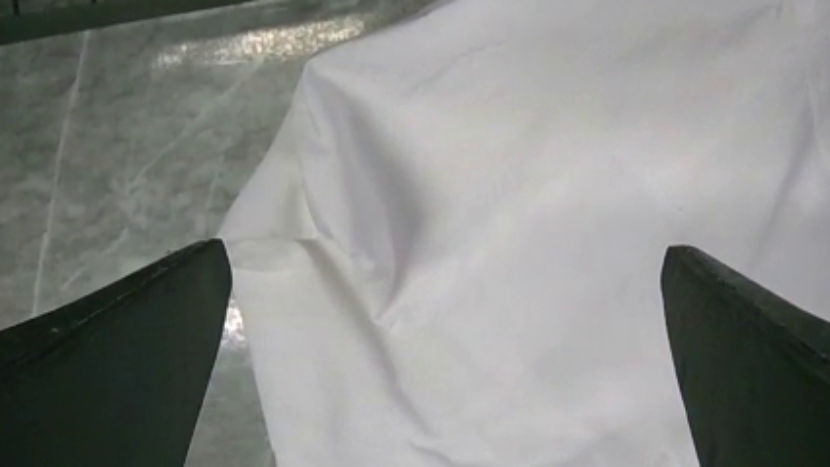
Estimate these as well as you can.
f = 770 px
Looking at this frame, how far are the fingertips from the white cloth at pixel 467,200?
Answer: approximately 6.5 inches
